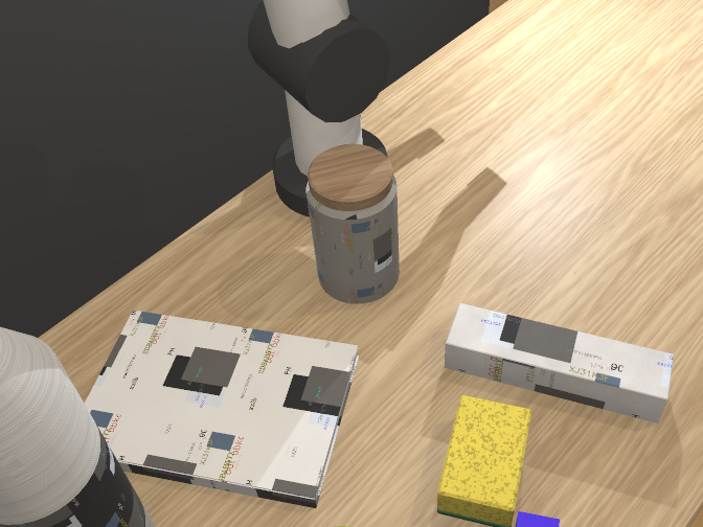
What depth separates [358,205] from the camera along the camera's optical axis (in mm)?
695

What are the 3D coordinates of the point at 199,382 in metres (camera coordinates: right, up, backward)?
(-0.134, -0.105, -0.729)

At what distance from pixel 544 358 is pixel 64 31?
0.64 m

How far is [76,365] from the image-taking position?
771mm

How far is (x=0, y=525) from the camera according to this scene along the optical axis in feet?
1.66

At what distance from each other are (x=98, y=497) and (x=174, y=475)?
0.14m

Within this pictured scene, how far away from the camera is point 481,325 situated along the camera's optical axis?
72.2 centimetres

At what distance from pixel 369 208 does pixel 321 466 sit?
22.0 cm

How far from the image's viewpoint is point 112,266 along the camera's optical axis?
1.17 meters

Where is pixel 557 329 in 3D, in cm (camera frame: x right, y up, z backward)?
(18.1, -5.8, -71.4)

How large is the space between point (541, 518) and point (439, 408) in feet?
0.45

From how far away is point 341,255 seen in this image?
0.74m

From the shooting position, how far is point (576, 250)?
2.708ft

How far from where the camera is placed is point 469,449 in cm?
64.6

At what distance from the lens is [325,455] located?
67.3cm

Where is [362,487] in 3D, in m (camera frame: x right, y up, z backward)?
(0.009, -0.184, -0.670)

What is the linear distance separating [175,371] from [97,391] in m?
0.07
